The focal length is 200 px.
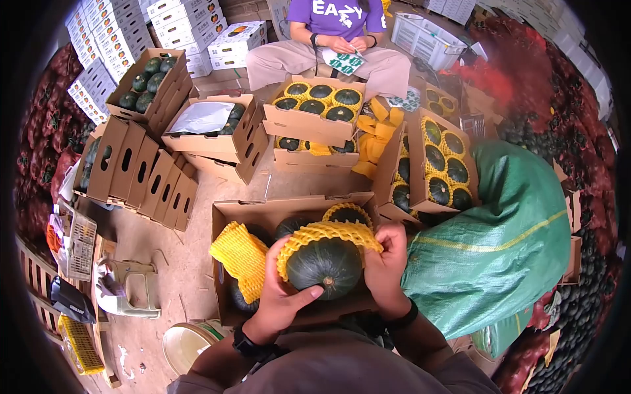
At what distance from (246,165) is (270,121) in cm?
22.1

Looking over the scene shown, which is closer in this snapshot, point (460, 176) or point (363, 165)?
point (460, 176)

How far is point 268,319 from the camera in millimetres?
233

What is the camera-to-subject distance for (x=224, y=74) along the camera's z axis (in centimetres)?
99.0

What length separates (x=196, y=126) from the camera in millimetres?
632

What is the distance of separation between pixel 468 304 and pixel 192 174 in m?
1.254

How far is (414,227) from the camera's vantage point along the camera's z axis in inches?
22.78

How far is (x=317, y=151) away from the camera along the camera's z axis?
727 mm

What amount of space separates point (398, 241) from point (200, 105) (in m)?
0.883

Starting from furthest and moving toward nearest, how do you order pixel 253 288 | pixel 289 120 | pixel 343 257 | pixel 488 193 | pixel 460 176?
pixel 289 120
pixel 460 176
pixel 488 193
pixel 253 288
pixel 343 257

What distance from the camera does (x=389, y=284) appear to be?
0.256 metres

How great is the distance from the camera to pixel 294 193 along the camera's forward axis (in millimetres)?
914

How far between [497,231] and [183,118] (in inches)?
44.19

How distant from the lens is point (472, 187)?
1.761 ft

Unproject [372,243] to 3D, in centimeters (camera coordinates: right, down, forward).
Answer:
(7.5, 6.3, 25.9)

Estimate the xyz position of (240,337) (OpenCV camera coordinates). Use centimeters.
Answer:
(-11.3, 20.8, 23.3)

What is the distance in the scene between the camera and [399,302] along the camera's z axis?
258 millimetres

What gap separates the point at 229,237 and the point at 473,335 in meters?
1.093

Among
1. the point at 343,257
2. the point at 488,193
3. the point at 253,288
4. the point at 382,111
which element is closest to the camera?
the point at 343,257

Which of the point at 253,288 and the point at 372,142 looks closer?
the point at 253,288

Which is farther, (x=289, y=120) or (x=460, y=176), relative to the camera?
(x=289, y=120)

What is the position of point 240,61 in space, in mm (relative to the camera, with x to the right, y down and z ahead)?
(-430, -753, 893)

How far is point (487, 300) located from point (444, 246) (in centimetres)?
26.6
